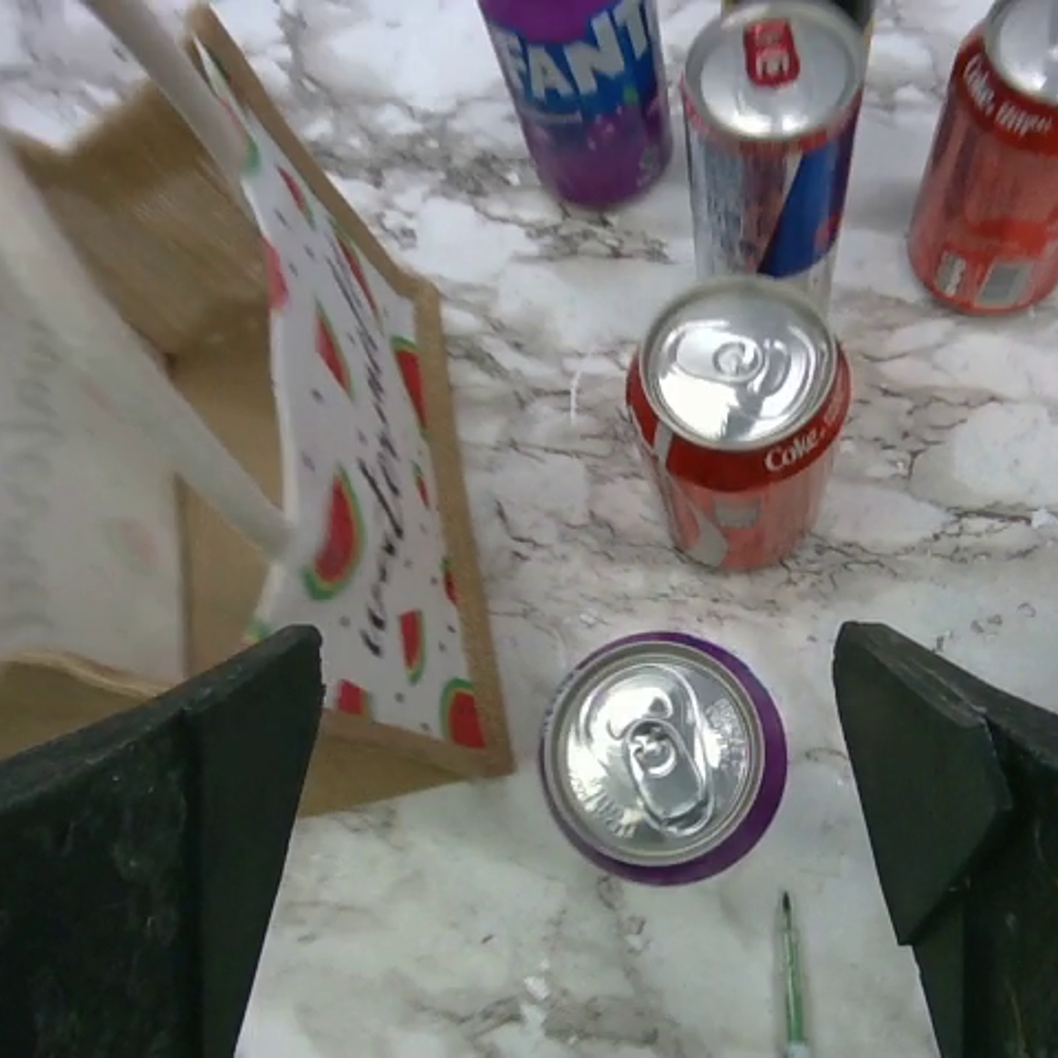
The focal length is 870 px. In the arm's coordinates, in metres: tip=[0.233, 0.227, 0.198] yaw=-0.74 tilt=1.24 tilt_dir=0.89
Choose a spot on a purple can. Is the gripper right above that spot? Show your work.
Purple can: at (662, 761)
Spot straight below the gripper: (633, 704)
Offset right in the picture ~ 0.007 m
Offset up in the picture ~ -0.014 m
Picture right, in the arm's axes = (cos(yaw), sin(yaw)) = (cos(-0.74), sin(-0.74)) = (0.738, -0.674)
Picture up, in the arm's axes = (-sin(yaw), cos(yaw)) = (0.674, 0.738)
Move = offset right * picture right + offset up * picture up = 0.007 * (0.738, -0.674) + (-0.014) * (0.674, 0.738) = (-0.004, -0.015) m
New position = tip + move = (0.233, 0.227) + (-0.004, -0.015) = (0.229, 0.212) m
Length of the move = sqrt((-0.004)**2 + (-0.015)**2) = 0.016 m
Lined up (within 0.02 m)? 0.016 < 0.02, so yes
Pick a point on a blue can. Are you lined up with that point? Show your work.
Blue can: at (774, 76)
Spot straight below the gripper: (633, 704)
Offset right in the picture ~ 0.047 m
Offset up in the picture ~ 0.171 m
Picture right, in the arm's axes = (cos(yaw), sin(yaw)) = (cos(-0.74), sin(-0.74)) = (0.738, -0.674)
Picture up, in the arm's axes = (-sin(yaw), cos(yaw)) = (0.674, 0.738)
Move = offset right * picture right + offset up * picture up = 0.047 * (0.738, -0.674) + 0.171 * (0.674, 0.738) = (0.150, 0.095) m
New position = tip + move = (0.233, 0.227) + (0.150, 0.095) = (0.383, 0.322) m
Length of the move = sqrt(0.150**2 + 0.095**2) = 0.178 m
Lined up (within 0.02 m)? 0.178 >= 0.02, so no
